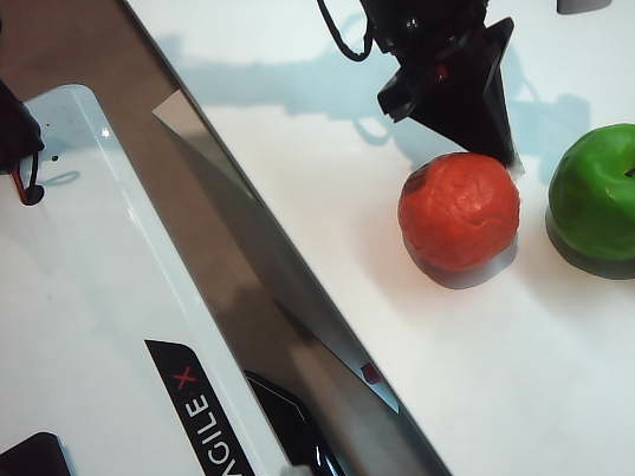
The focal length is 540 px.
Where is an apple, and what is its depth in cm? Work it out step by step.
Pixel: (624, 186)
Edge pixels: (624, 124), (624, 259)
Span in pixels = 259 - 124 = 135 px
Physical span ≈ 7.9 cm
Depth = focal length * physical span / span in pixels = 540 * 7.9 / 135 = 31.6 cm
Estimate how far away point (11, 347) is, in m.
0.386
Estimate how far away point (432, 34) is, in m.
0.288
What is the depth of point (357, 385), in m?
1.136
